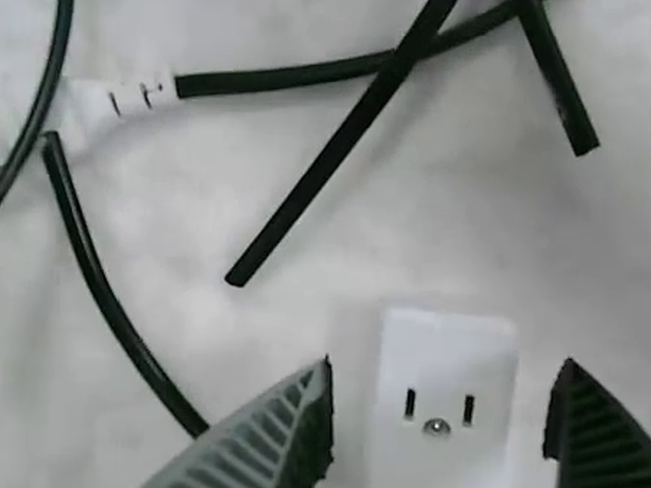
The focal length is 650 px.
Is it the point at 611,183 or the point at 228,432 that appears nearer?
the point at 228,432

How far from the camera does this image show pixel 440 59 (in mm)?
129

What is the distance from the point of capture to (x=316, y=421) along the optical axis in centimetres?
11.4

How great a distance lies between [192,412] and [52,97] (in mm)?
75

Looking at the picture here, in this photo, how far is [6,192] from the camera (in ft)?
0.482

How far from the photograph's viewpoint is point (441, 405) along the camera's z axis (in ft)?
0.429

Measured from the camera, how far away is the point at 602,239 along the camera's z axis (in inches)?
5.22

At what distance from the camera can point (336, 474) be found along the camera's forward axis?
0.152 m

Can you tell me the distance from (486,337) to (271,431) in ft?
0.157

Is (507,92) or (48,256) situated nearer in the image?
(507,92)

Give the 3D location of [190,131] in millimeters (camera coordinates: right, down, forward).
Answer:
(-28, -23, 139)

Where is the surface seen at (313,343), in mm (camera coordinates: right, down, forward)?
(-3, 22, 145)

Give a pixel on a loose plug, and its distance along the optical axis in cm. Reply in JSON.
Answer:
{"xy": [114, 100], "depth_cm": 13.9}

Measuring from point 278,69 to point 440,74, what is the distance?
0.032 m

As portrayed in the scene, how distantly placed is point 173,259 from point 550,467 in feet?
0.316

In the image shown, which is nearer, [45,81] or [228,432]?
[228,432]

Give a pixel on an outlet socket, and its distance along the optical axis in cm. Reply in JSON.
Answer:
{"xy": [441, 418], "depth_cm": 13.1}

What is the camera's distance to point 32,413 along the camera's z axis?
6.26 inches

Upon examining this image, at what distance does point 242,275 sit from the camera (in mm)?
143
